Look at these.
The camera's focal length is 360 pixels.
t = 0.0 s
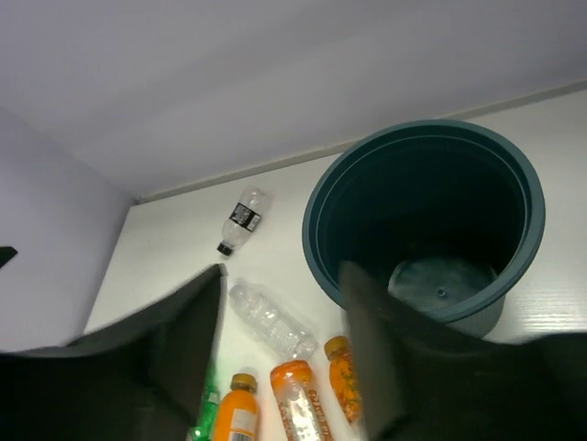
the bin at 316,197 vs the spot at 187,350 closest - The spot at 187,350
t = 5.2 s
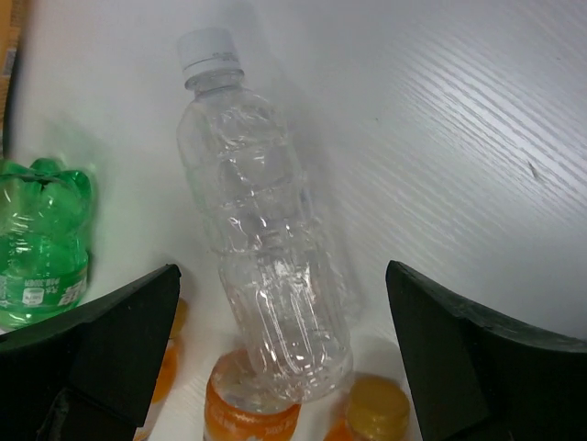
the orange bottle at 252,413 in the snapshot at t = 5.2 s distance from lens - 8 inches
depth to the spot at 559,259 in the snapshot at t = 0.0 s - 19 inches
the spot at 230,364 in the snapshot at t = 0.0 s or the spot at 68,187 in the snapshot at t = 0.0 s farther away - The spot at 68,187 in the snapshot at t = 0.0 s
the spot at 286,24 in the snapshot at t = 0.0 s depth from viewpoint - 23 inches
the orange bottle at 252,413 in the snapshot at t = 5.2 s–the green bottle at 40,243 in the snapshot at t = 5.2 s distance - 7 inches
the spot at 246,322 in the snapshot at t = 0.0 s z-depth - 26 inches
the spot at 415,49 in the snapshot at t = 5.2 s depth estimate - 8 inches
